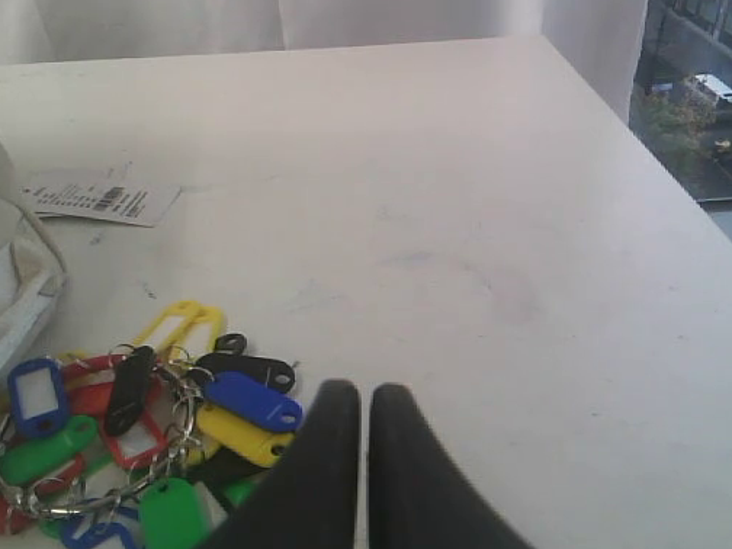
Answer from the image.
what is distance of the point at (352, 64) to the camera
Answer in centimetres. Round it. About 69 centimetres from the camera.
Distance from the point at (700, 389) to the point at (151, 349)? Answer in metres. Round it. About 0.26 metres apart.
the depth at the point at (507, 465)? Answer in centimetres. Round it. Maybe 32 centimetres.
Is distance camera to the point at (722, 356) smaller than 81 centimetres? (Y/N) Y
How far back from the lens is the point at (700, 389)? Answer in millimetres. It's about 350 millimetres away.
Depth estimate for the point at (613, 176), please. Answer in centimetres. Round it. 51 centimetres or so.
